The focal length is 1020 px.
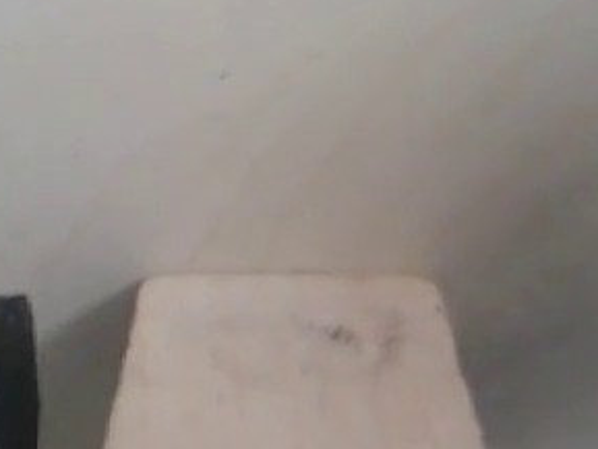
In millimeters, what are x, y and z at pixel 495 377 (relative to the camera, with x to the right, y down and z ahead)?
(28, 21, 147)

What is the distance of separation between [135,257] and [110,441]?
3.3 centimetres

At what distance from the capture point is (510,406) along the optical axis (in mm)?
149

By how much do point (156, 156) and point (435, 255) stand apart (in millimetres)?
39

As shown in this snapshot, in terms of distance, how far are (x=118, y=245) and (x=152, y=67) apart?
2.5cm

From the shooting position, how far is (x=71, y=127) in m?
0.128

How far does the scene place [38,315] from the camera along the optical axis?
0.140 meters

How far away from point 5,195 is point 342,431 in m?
0.054

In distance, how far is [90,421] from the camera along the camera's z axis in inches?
5.82

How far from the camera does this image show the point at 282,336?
0.410ft

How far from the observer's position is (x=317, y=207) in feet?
0.439

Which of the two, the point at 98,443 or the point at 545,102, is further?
the point at 98,443

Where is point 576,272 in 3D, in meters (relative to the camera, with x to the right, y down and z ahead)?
(0.038, 0.006, 0.139)

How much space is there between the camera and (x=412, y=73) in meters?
0.126

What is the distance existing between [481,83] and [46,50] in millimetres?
54

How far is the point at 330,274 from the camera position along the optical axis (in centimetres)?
13.8

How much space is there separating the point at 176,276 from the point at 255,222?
13 millimetres

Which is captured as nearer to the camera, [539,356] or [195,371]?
[195,371]

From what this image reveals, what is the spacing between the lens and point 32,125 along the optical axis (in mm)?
128

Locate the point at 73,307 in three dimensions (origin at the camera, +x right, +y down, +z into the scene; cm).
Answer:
(-3.0, 1.1, 14.0)

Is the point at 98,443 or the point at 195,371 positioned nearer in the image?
the point at 195,371
